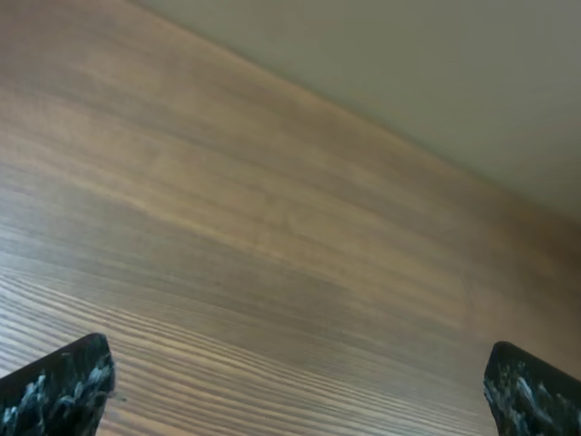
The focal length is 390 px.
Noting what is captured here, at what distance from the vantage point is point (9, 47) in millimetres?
523

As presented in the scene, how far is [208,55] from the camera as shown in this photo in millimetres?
682

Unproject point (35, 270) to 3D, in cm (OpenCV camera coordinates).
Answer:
(-25.3, 5.3, 39.8)

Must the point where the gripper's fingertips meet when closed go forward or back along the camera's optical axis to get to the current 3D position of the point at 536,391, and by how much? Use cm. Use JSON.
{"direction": "back", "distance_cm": 2.0}

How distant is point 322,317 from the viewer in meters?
0.50

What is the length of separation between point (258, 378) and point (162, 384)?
10.0cm

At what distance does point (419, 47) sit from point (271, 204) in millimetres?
379

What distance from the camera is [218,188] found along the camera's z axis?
21.36 inches

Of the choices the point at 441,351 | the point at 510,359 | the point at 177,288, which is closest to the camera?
the point at 510,359

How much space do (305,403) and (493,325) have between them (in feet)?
1.21

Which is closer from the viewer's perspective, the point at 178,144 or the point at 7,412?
the point at 7,412

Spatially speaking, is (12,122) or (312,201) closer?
(12,122)

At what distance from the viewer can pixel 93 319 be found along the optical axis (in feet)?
1.30

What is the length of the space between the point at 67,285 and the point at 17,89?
0.889ft

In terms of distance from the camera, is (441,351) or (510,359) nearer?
(510,359)

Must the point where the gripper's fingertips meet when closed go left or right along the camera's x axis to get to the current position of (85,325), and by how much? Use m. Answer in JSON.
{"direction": "left", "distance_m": 0.204}

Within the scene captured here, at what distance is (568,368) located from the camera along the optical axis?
646mm

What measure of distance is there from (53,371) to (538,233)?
95.4 centimetres

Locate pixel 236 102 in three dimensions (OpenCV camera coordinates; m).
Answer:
(-0.088, -0.190, 0.649)

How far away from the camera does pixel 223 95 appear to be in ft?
2.11

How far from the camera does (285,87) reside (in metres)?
0.72

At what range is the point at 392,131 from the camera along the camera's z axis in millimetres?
795

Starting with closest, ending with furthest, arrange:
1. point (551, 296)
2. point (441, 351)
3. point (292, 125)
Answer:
1. point (441, 351)
2. point (292, 125)
3. point (551, 296)

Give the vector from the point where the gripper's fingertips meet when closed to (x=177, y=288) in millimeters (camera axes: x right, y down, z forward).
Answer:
(-130, 46, 351)

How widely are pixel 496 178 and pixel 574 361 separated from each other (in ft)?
1.30

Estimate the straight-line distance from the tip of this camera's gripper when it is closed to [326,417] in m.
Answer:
0.40

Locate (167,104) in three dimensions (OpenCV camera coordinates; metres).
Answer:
(-0.180, -0.166, 0.583)
